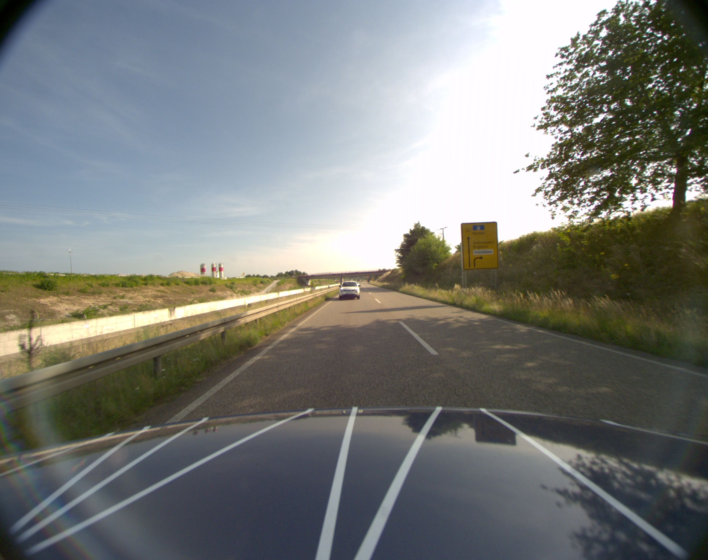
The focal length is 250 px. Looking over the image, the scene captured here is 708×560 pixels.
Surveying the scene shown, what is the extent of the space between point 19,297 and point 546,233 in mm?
62663

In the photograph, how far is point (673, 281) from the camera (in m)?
8.23

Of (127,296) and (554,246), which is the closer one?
(554,246)

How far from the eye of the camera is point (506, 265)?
19.4 m

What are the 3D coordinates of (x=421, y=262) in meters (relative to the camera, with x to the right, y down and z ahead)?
(11.21, -3.46, 42.30)

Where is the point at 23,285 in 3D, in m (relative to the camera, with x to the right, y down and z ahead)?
(-49.04, 0.46, 36.79)

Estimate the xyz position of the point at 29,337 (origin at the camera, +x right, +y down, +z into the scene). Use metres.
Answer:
(-30.53, 5.10, 23.32)

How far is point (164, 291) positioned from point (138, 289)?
545cm

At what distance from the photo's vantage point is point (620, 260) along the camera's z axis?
10953 millimetres

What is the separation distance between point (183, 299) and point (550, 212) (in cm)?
6860

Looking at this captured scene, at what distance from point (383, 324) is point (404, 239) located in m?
49.0

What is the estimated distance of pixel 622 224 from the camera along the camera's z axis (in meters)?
13.1

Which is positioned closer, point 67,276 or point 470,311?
point 470,311

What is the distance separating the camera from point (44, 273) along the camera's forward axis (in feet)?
135

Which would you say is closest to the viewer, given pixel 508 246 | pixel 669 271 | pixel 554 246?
pixel 669 271

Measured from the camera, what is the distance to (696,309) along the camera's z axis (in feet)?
21.7

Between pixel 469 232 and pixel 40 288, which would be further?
pixel 40 288

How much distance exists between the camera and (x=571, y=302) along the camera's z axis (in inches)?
427

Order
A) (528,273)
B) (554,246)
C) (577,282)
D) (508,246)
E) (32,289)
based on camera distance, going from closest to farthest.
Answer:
(577,282) → (528,273) → (554,246) → (508,246) → (32,289)

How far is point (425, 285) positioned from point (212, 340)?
102 ft

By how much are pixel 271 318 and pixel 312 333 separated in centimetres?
220

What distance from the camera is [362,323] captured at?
9627 millimetres

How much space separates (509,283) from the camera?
16744 mm
